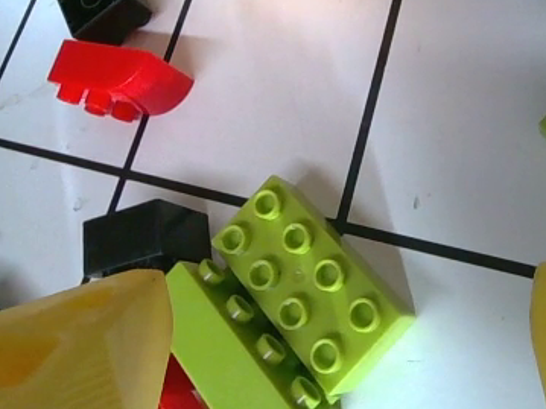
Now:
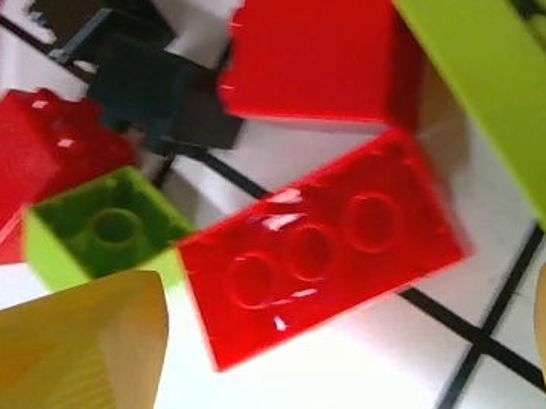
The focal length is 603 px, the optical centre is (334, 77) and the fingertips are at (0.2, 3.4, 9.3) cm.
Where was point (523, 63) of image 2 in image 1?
[220, 341]
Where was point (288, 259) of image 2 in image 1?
out of view
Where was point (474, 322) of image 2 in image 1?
out of view
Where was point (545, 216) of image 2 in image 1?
out of view
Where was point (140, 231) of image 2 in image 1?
out of view
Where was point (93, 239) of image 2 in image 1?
out of view
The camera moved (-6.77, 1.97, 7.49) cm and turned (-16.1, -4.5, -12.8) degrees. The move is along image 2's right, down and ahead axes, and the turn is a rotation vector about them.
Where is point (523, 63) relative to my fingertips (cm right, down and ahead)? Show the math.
Match in image 1: (220, 341)
Lens distortion: small
Without the rotation = (220, 341) rotated by (16.1, 4.5, 12.8) degrees = (242, 133)
Shift in x = 242 − 523 = -281 px
Pixels from centre = 242 − 334 = -92 px
Depth = (focal length × move right − pixels from centre × move ahead) / shift = (603 × (-6.77) − (-92) × 7.49) / (-281) = (-4082.31 − (-689.08)) / (-281) = -3393.23 / (-281) = 12.1 cm
Right of the camera = (x − centre x) × depth / focal length = (523 − 334) × 12.1 / 603 = 3.8 cm
Down from the camera = (y − centre y) × depth / focal length = (63 − 77) × 12.1 / 603 = -0.3 cm
Offset = (right, down, depth) − fingertips = (3.8, -0.3, 12.1) − (0.2, 3.4, 9.3) = (3.6, -3.7, 2.8) cm
Is that point where the fingertips would close? no
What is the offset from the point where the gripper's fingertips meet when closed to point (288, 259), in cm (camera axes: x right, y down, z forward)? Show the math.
Match in image 1: out of view, so can't triangulate
Depth ≈ 13.7 cm
Right of the camera = (x − centre x) × depth / focal length = (288 − 334) × 13.7 / 603 = -1.0 cm
Down from the camera = (y − centre y) × depth / focal length = (259 − 77) × 13.7 / 603 = 4.1 cm
Offset = (right, down, depth) − fingertips = (-1.0, 4.1, 13.7) − (0.2, 3.4, 9.3) = (-1.2, 0.7, 4.4) cm
Is that point where the fingertips would close? no
